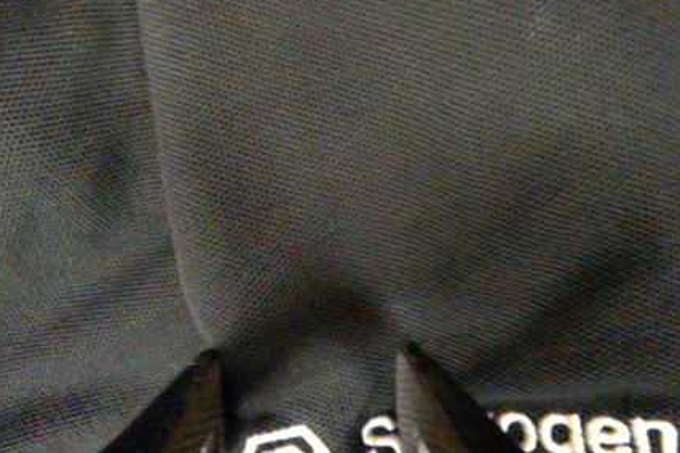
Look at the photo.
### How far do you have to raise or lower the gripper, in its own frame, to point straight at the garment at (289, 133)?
4.3 cm up.

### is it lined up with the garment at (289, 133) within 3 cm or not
Nope.

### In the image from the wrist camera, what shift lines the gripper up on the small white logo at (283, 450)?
0.7 cm left, 1.1 cm down.

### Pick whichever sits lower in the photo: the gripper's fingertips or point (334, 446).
Point (334, 446).

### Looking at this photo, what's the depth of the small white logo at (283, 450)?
Around 9.3 cm.

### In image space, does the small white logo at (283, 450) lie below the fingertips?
Yep.

